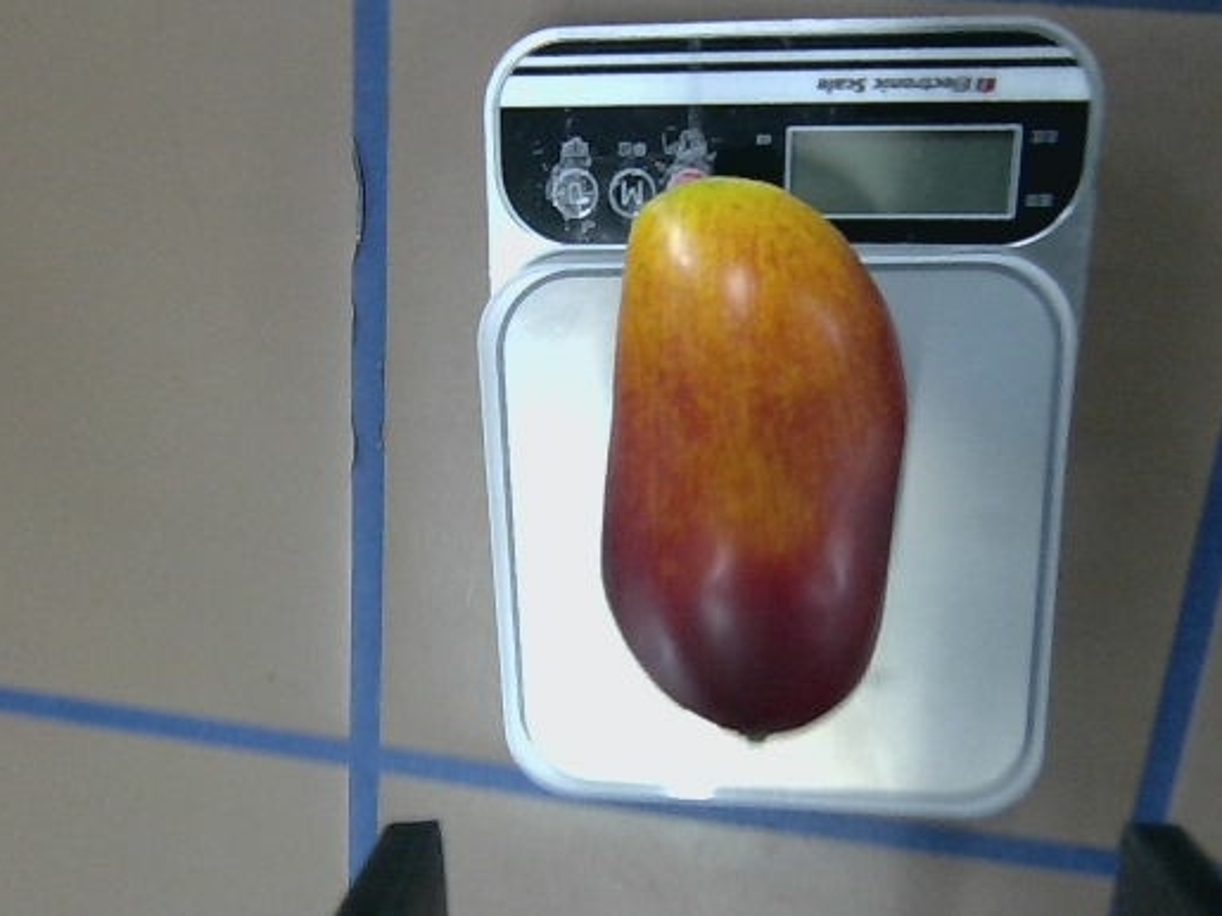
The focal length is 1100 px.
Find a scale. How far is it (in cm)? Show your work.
Pixel: (936, 136)
Opposite edges: (777, 805), (794, 22)
Size in the image = √((794 - 777)² + (805 - 22)²) = 783 px
Physical size ≈ 19.7 cm
Distance = focal length · physical size / size in the image = 1100 · 19.7 / 783 = 27.7 cm
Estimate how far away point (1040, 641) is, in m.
0.28
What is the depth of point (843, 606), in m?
0.21
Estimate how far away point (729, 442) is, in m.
0.21
